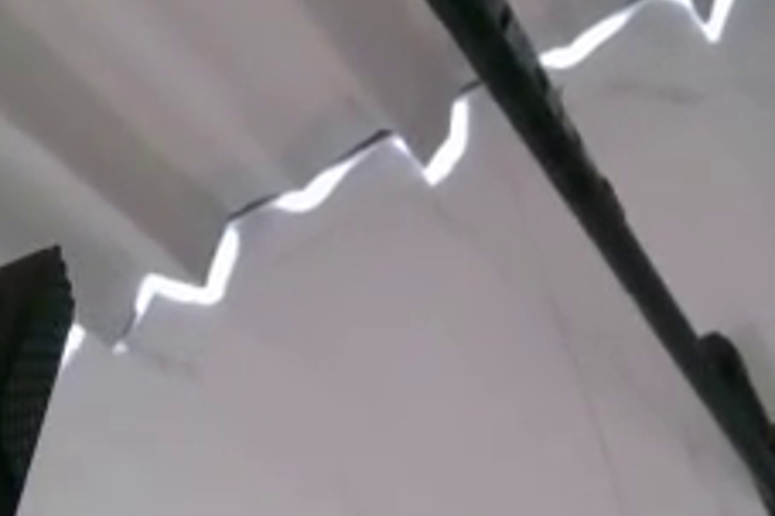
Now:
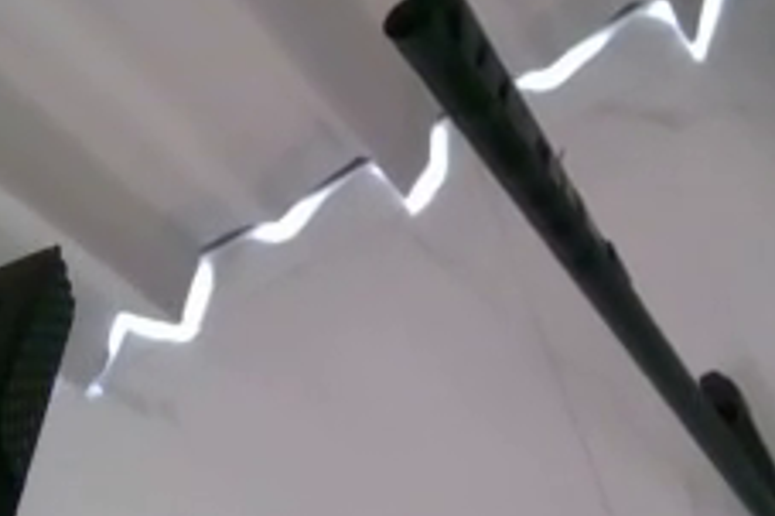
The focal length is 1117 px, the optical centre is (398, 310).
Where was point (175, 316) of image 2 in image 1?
[201, 279]
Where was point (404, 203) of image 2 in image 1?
[424, 173]
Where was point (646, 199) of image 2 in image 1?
[657, 172]
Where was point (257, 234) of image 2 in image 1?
[282, 202]
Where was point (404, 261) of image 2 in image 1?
[422, 229]
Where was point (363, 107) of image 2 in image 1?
[386, 80]
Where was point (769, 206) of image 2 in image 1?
[774, 180]
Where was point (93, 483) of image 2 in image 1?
[118, 435]
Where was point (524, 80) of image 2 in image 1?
[543, 51]
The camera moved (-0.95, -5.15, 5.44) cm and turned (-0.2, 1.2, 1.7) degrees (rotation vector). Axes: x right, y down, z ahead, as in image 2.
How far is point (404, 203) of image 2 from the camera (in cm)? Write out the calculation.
Same point in image 1: (424, 173)
Lens distortion: small
With the camera's turn undone = (424, 173) rotated by (0.2, -1.2, -1.7) degrees = (396, 169)
Disparity in y = 169 − 203 = -34 px
Pixels from centre = 169 − 310 = -141 px
Depth = (focal length × move down − pixels from centre × move ahead) ÷ disparity = (1117 × (-5.15) − (-141) × 5.44) ÷ (-34) = (-5752.55 − (-767.04)) ÷ (-34) = -4985.51 ÷ (-34) = 146.6 cm
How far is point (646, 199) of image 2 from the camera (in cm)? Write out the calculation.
Same point in image 1: (657, 172)
Lens distortion: small
With the camera's turn undone = (657, 172) rotated by (0.2, -1.2, -1.7) degrees = (628, 161)
Disparity in y = 161 − 199 = -38 px
Pixels from centre = 161 − 310 = -149 px
Depth = (focal length × move down − pixels from centre × move ahead) ÷ disparity = (1117 × (-5.15) − (-149) × 5.44) ÷ (-38) = (-5752.55 − (-810.56)) ÷ (-38) = -4941.99 ÷ (-38) = 130.1 cm
